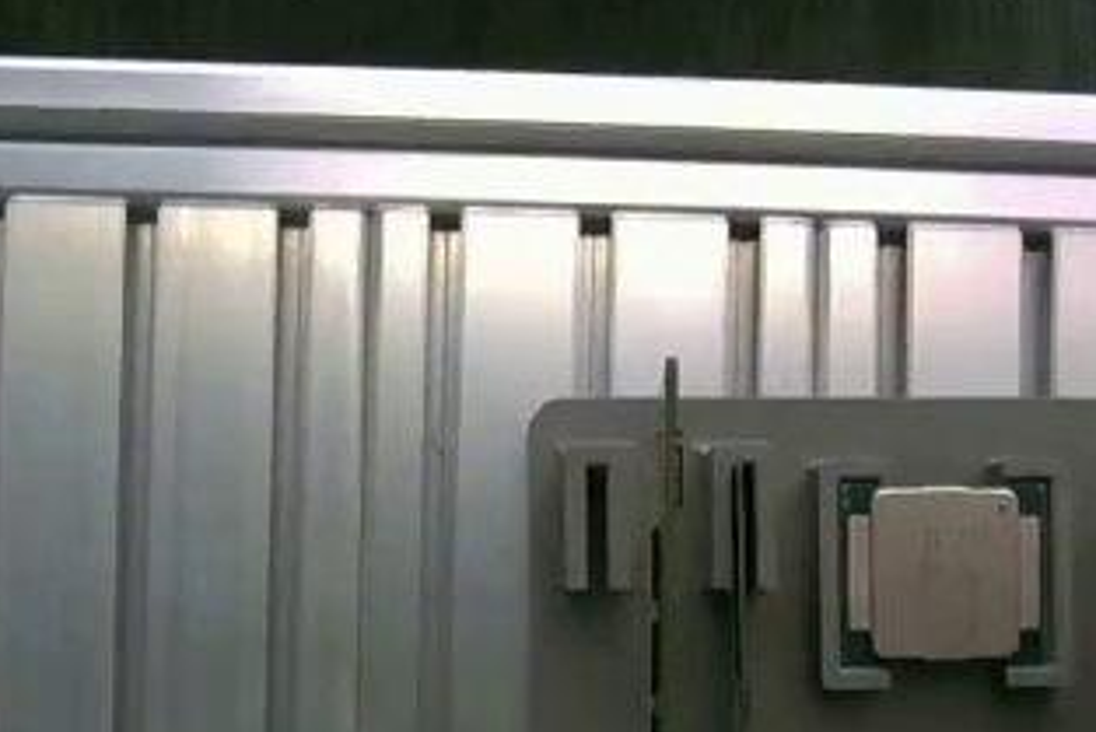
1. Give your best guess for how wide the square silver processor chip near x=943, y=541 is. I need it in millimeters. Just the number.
38
